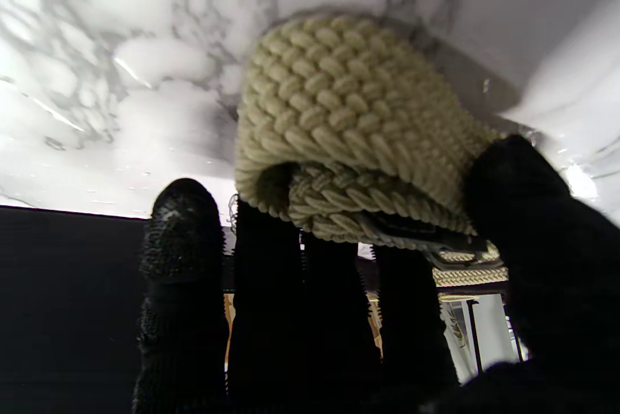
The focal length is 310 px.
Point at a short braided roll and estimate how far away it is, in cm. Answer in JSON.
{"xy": [360, 141], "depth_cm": 6.1}
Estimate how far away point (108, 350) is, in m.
0.142
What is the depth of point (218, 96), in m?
0.086
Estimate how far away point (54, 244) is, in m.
0.143
